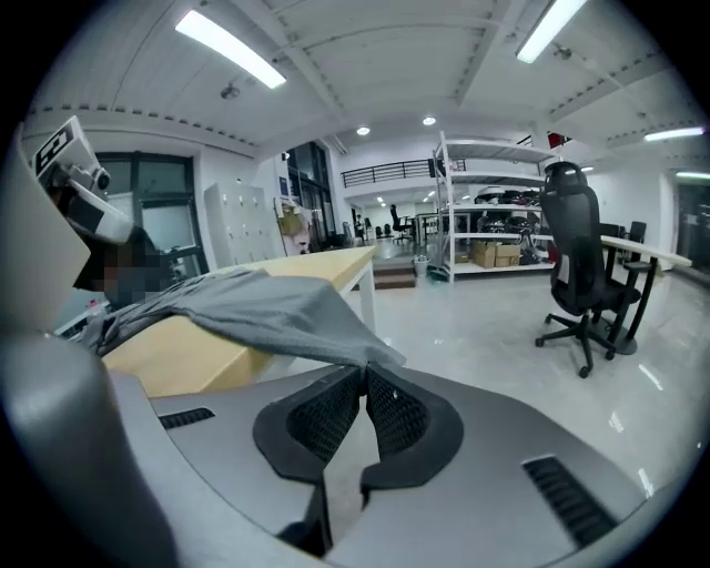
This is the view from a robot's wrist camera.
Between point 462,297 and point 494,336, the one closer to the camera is point 494,336.
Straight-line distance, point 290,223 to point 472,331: three hundred eighty-eight centimetres.
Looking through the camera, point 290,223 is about three hundred fifty-two centimetres away.
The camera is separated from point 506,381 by seventy-one centimetres.
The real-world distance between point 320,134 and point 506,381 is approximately three hundred eighty-six centimetres.
